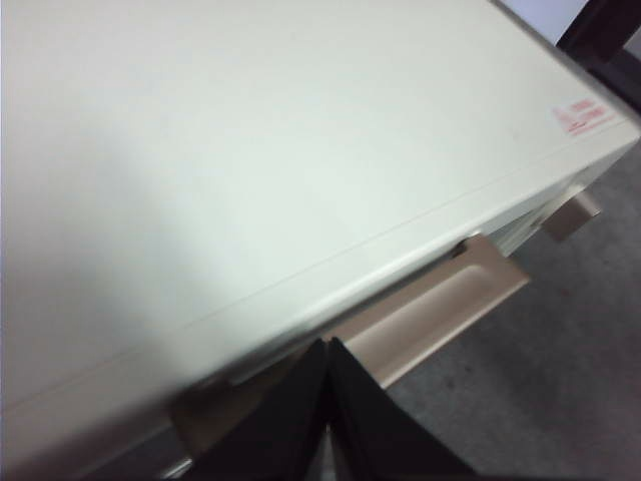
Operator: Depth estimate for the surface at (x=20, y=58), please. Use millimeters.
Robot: 154mm
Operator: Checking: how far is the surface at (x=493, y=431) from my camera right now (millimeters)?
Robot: 355mm
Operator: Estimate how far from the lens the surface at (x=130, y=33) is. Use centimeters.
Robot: 17.4cm
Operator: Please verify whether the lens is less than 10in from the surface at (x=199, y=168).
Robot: Yes
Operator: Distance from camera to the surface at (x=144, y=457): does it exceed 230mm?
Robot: No
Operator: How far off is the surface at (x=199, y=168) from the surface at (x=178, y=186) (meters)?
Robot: 0.010m
